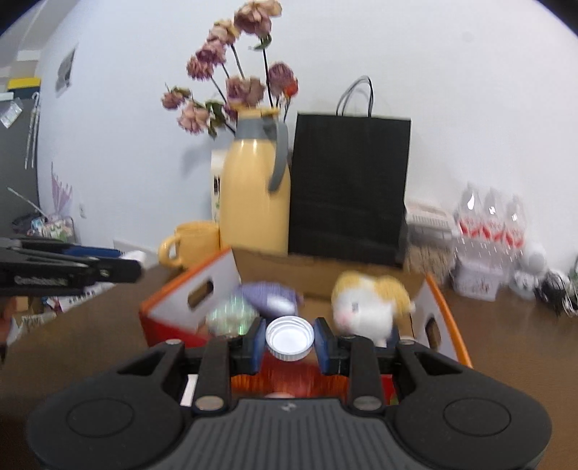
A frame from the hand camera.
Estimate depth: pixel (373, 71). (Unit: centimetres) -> Roughly 50.7 cm.
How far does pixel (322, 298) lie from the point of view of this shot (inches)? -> Roughly 17.0 in.
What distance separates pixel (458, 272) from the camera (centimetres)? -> Roughly 47.6 cm.
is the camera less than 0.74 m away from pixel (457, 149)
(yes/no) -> Yes.
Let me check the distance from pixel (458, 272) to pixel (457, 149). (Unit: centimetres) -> Roughly 28.7 cm.
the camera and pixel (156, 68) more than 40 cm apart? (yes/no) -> Yes.
